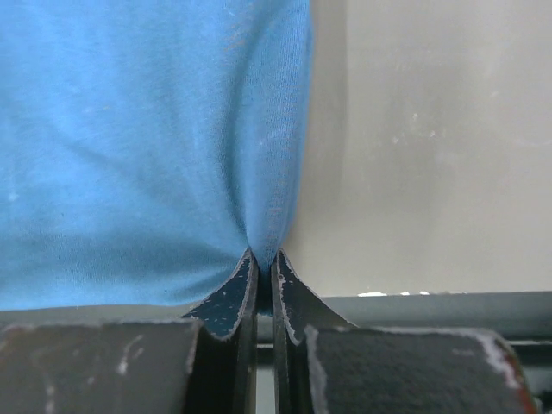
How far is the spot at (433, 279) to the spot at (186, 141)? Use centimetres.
Straight line: 13.3 centimetres.
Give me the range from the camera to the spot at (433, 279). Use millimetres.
It's about 162 millimetres away.
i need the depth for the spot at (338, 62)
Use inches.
Around 5.6 inches.
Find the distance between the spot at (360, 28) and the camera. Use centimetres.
13.8 centimetres or so.
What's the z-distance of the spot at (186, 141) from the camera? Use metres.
I'd estimate 0.151 metres.
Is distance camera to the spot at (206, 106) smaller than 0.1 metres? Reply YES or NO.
NO
